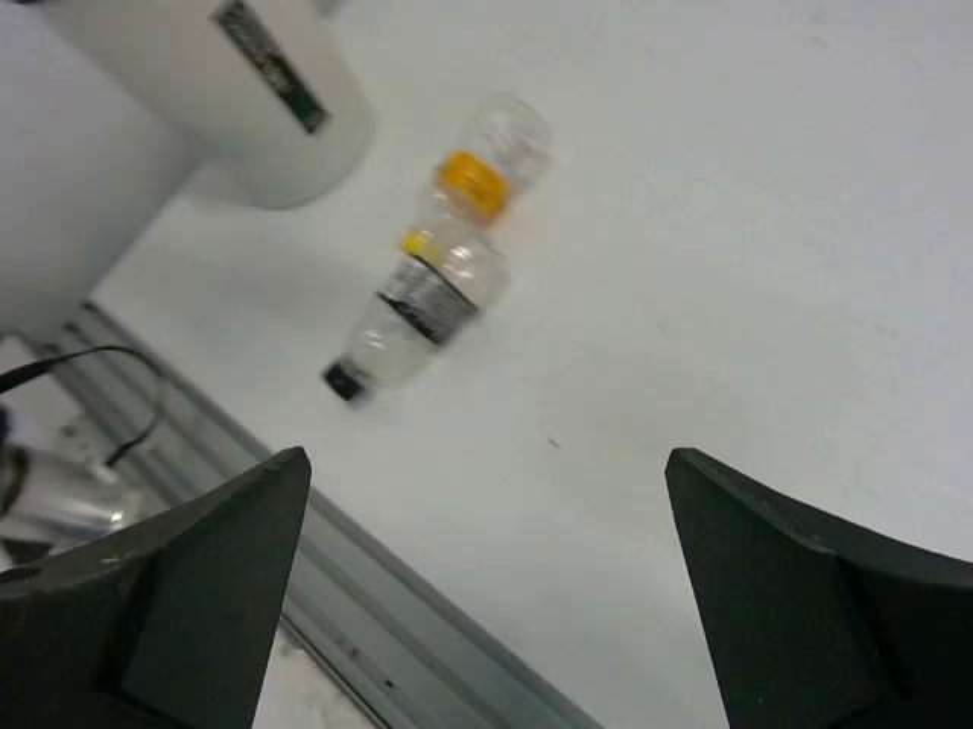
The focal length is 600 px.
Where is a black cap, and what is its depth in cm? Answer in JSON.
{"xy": [339, 375], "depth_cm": 42.0}
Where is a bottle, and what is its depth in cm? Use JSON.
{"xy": [437, 289], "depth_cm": 40.7}
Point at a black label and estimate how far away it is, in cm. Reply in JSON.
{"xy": [237, 22], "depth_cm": 43.2}
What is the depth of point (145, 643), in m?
0.081
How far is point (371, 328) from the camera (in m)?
0.412
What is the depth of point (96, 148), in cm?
70.2
